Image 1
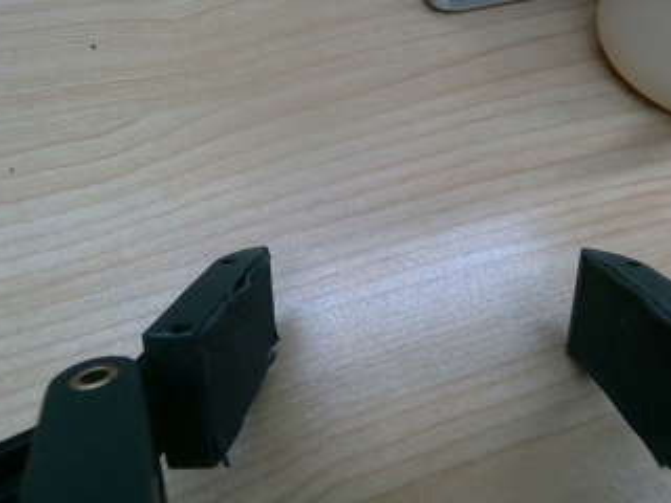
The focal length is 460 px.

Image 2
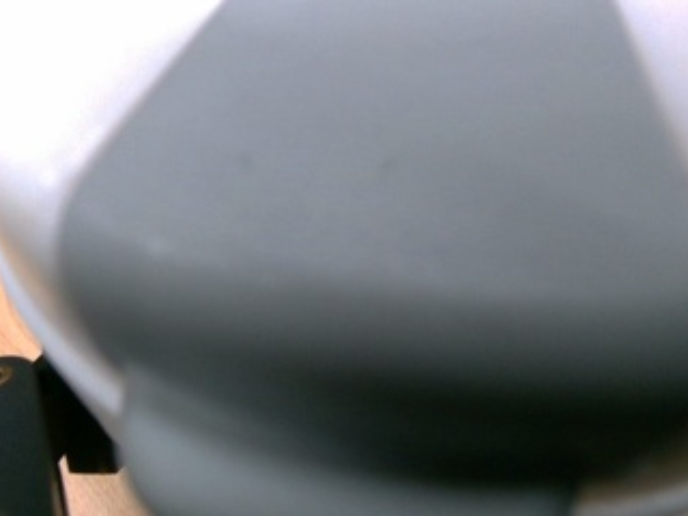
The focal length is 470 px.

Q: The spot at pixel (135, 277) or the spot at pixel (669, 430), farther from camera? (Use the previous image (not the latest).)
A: the spot at pixel (135, 277)
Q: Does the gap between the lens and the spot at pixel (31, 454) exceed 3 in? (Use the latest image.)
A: no
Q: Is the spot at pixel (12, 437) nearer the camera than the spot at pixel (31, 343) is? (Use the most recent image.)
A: yes
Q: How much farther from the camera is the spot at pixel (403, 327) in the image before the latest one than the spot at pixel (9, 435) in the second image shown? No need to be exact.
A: 2 in
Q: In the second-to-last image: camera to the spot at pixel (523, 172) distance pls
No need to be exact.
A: 5 in
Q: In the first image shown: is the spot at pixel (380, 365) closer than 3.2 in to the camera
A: no
